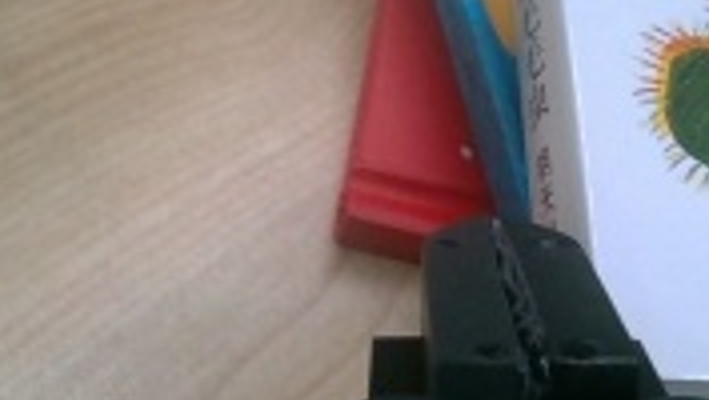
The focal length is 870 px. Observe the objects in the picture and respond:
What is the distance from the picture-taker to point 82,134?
5.49 inches

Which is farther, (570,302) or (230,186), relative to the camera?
(230,186)

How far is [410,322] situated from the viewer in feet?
0.45

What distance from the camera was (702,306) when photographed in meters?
0.09

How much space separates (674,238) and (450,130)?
52 mm

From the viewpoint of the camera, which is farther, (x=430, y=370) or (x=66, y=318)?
(x=66, y=318)

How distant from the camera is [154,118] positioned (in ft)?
0.47

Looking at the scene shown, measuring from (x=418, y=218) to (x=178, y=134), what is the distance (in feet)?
0.14

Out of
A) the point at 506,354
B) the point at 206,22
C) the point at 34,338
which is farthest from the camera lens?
the point at 206,22

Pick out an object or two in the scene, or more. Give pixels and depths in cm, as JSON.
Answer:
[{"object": "colourful red-edged book", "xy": [410, 142], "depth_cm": 13.9}]

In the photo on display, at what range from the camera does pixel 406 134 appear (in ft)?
0.46

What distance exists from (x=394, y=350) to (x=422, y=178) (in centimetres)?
5.1

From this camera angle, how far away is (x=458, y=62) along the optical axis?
13.3 centimetres

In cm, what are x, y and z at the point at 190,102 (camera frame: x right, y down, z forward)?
(-2.6, -1.6, 14.6)

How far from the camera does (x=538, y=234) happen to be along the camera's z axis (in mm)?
98

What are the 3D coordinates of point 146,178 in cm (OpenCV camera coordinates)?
(-3.2, -0.3, 13.8)

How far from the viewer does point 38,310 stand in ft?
0.41

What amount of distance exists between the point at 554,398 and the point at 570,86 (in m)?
0.05
